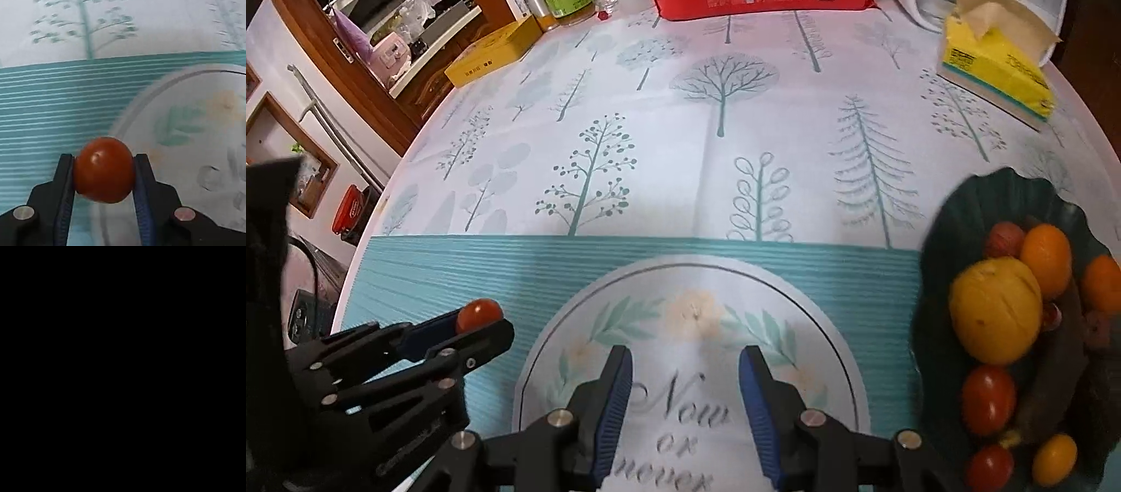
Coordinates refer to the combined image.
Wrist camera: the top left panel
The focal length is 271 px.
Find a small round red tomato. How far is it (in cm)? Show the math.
Position in the image: (104, 170)
Endpoints: (73, 170), (134, 170)
Size in pixels = 134 - 73 = 61 px
True size ≈ 2.4 cm
Distance from the camera = focal length * true size / size in pixels = 271 * 2.4 / 61 = 10.7 cm
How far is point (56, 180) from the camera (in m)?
0.093
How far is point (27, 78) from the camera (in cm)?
19.1
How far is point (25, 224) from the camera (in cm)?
7.0
